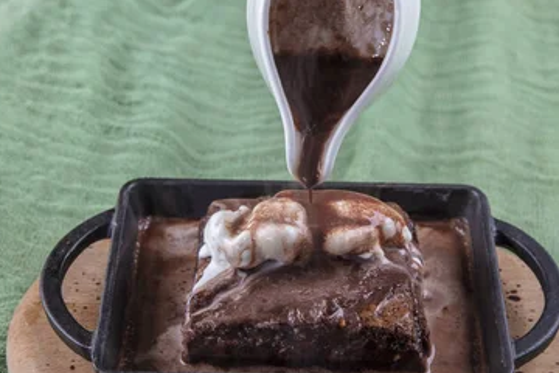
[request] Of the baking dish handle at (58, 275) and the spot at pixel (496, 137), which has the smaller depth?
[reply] The baking dish handle at (58, 275)
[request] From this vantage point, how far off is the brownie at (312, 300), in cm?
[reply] About 68.4 centimetres
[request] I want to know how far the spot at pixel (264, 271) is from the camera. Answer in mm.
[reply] About 697 millimetres
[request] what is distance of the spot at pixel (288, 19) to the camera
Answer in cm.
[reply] About 70.0 centimetres
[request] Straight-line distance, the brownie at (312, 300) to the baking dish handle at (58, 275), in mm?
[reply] About 114 millimetres
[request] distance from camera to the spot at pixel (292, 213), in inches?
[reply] About 27.7 inches
